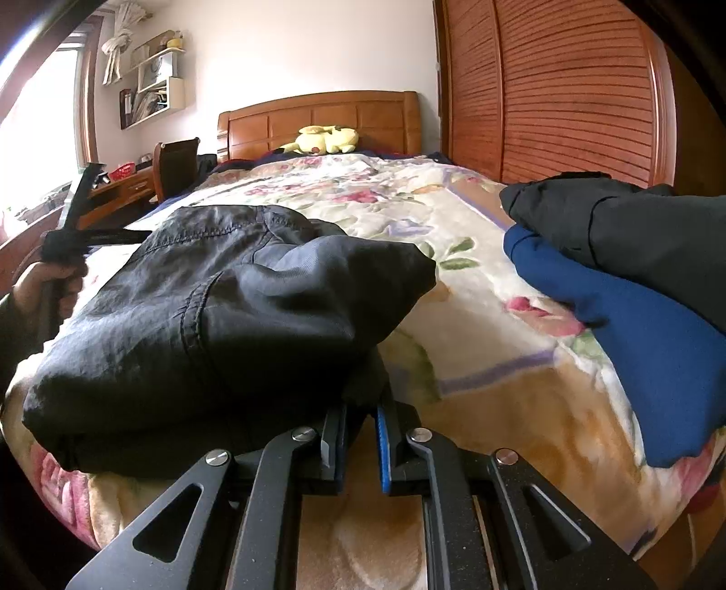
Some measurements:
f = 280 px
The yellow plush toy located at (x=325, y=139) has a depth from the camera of 143.5 cm.
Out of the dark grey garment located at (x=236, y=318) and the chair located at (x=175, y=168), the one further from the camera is the chair.
